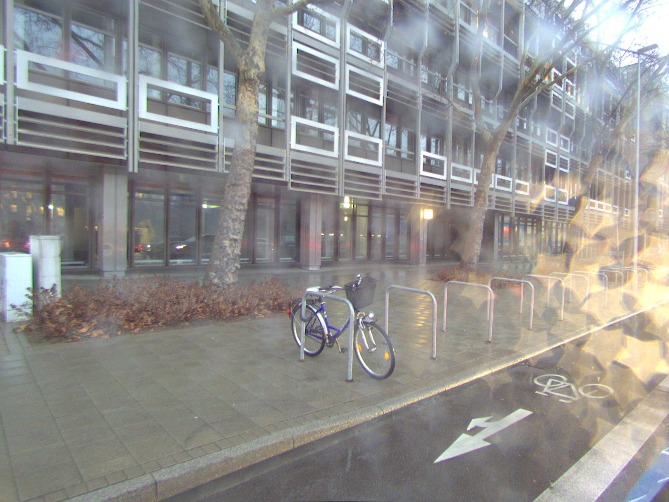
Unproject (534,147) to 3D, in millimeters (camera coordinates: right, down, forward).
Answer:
(13499, -6752, 27718)

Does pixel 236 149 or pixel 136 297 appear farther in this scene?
pixel 236 149

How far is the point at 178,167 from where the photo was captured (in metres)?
12.8

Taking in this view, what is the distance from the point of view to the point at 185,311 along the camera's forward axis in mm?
6914

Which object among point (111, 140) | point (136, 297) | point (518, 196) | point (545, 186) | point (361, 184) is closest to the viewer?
point (136, 297)

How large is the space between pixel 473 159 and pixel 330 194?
8.95 m

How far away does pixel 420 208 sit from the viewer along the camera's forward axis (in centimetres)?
2193

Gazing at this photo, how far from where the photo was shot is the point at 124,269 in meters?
12.3

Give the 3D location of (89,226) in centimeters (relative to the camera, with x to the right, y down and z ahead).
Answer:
(-824, -79, 1411)

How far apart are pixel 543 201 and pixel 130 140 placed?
2694 cm

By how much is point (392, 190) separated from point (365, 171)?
1915 mm

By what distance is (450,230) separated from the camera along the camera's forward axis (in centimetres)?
2891

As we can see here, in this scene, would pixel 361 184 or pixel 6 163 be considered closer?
pixel 6 163

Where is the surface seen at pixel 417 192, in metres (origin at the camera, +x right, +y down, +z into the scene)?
(3.87, -2.62, 19.26)

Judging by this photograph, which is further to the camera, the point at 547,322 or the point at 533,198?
the point at 533,198

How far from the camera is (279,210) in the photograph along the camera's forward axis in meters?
19.0

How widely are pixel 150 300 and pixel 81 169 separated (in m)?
8.67

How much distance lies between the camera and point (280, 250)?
77.1ft

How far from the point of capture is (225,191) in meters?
8.52

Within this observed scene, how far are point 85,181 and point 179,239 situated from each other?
44.3ft

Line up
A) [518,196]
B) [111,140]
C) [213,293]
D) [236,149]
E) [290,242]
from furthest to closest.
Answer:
[518,196], [290,242], [111,140], [236,149], [213,293]

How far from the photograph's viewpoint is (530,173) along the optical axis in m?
27.6

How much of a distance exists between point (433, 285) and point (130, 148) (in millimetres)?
9524
